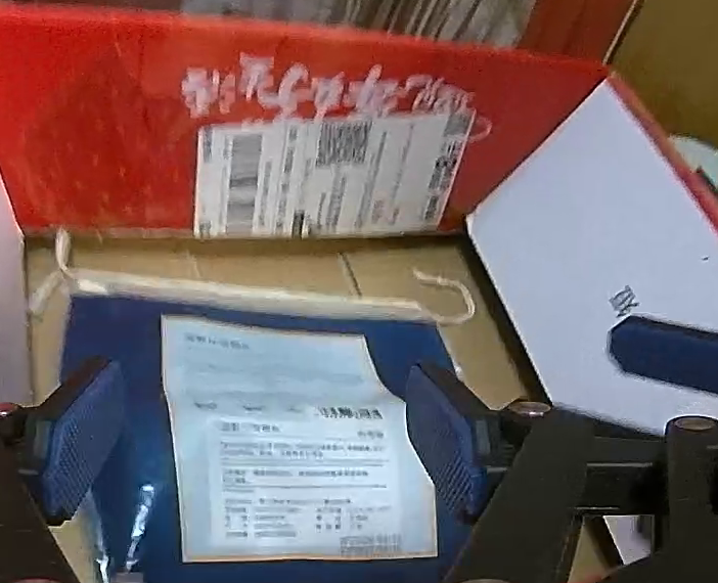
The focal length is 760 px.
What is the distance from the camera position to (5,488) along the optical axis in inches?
3.01

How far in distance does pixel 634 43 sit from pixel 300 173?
1.481 feet

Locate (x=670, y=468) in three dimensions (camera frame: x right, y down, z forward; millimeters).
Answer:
(38, 22, 86)

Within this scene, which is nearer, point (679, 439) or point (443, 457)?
point (679, 439)

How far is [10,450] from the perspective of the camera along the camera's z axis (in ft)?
0.283

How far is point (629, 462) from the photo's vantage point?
0.314ft

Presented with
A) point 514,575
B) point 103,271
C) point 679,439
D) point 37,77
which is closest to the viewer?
point 514,575

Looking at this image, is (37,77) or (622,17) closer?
(37,77)

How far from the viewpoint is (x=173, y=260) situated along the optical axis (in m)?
0.332

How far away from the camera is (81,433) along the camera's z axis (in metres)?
0.104

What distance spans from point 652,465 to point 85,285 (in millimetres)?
258

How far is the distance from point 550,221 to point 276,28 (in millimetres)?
165

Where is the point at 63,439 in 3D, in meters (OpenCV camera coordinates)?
(-0.039, 0.021, 0.098)

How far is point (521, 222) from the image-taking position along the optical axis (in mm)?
373

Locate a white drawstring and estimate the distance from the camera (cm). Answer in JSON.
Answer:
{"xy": [233, 289], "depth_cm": 33.1}

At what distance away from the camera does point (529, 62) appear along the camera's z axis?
32.6 centimetres

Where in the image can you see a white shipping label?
(296, 443)

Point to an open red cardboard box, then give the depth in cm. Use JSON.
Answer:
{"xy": [111, 116], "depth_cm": 27.4}

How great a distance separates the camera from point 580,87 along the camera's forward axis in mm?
349

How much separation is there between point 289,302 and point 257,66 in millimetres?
104
